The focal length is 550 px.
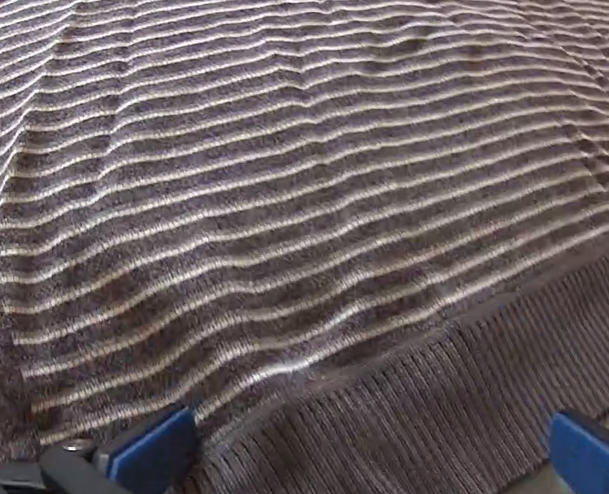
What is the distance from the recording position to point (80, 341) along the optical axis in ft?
0.505

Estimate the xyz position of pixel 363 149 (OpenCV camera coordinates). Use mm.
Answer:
(22, -38, 211)

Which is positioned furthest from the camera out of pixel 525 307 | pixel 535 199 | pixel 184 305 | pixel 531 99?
pixel 531 99

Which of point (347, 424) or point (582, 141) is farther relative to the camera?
point (582, 141)

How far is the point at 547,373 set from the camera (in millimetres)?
176

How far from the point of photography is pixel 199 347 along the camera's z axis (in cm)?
16.0

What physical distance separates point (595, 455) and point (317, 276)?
4.14 inches

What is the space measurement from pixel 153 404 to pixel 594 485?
0.119m

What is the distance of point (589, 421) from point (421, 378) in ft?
0.203

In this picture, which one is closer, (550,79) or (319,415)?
(319,415)

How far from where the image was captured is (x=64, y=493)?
0.079m

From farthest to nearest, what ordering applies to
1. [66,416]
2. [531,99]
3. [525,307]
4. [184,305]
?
[531,99], [525,307], [184,305], [66,416]

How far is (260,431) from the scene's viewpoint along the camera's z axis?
15.1 cm

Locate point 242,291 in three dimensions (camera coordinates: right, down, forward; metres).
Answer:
(-0.020, 0.014, 0.171)

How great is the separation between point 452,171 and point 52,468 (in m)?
0.184

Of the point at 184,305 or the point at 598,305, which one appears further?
the point at 598,305

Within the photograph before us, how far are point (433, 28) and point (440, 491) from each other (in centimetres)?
22.6

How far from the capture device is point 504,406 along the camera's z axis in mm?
167

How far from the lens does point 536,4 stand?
1.027 feet

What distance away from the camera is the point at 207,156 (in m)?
0.198

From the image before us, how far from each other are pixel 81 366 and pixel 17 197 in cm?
6.4

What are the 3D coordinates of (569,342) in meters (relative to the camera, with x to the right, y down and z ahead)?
(0.098, 0.035, 0.184)

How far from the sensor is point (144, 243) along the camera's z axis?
17.2 centimetres
